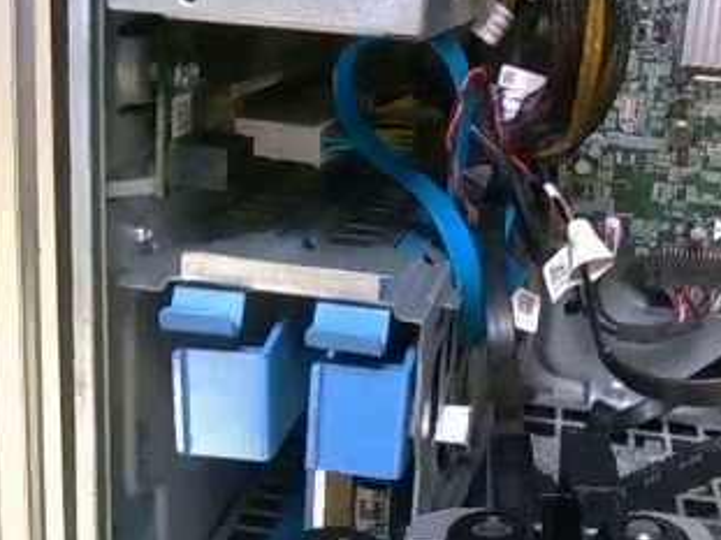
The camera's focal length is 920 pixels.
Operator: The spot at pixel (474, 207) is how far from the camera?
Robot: 0.24 meters
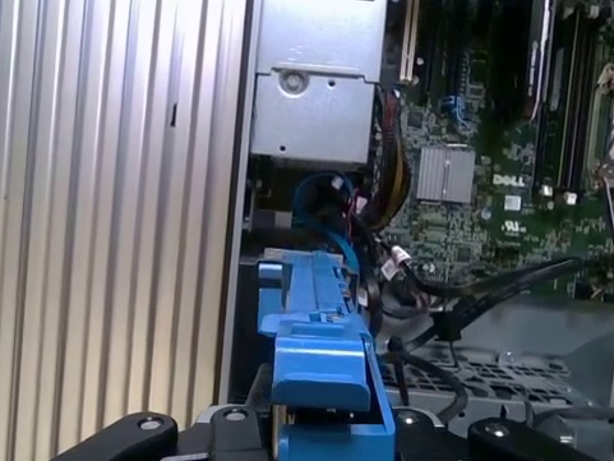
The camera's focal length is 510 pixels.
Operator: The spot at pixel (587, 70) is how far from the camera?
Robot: 0.41 meters
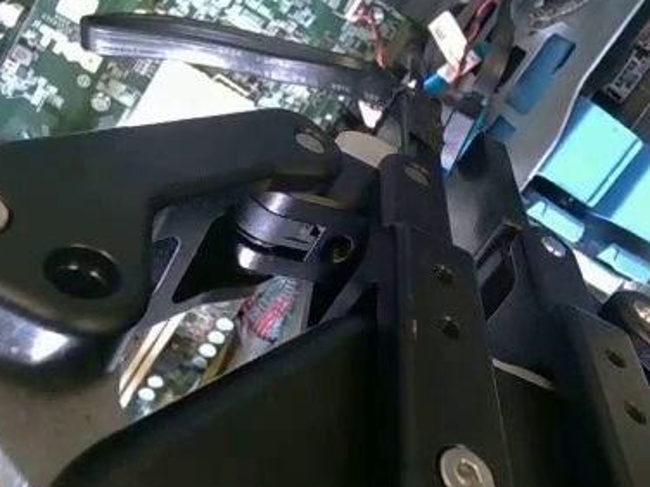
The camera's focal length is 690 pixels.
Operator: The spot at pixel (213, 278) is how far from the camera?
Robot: 0.11 meters
